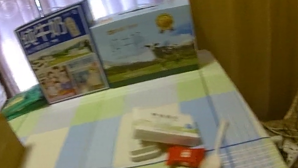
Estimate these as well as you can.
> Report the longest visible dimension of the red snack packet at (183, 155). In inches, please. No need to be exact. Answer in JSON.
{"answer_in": 3}
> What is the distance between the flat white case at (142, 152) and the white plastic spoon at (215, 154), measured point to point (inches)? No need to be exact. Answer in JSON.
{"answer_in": 5}
